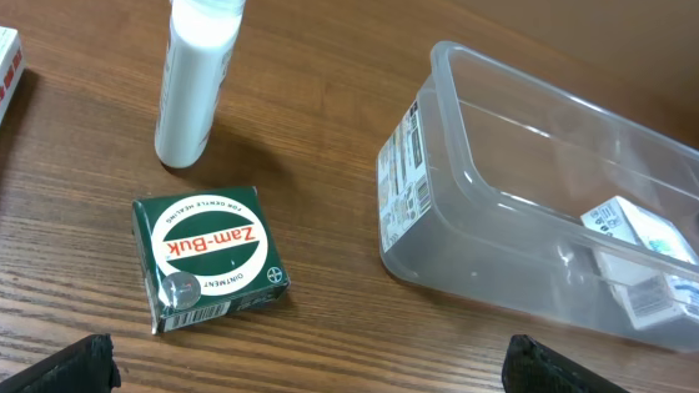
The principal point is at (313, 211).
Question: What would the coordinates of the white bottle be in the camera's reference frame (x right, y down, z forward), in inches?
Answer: [-1.8, -3.6, 6.9]

